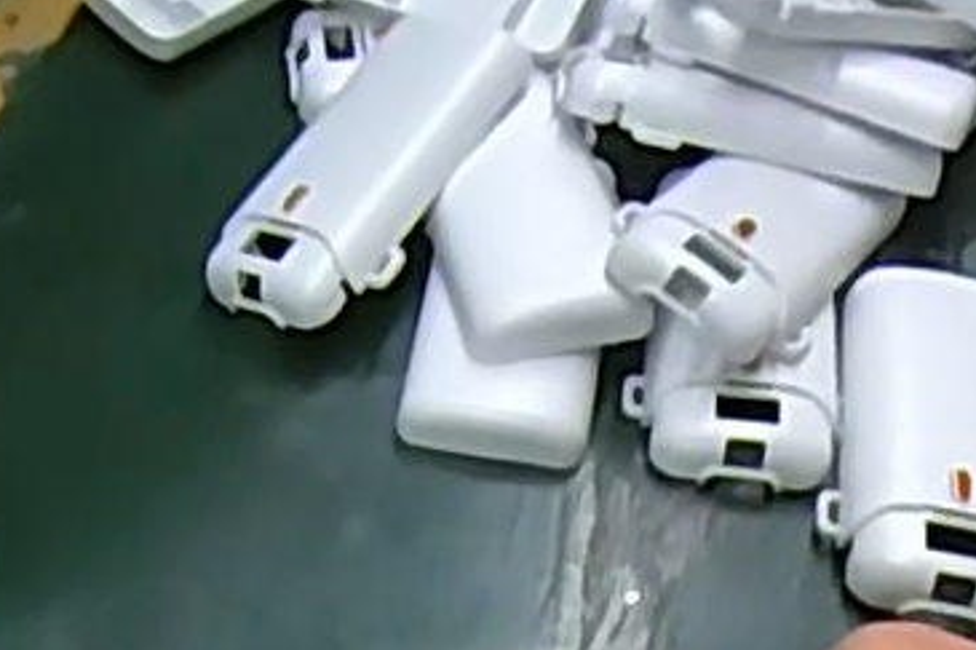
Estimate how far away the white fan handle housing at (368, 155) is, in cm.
41.1
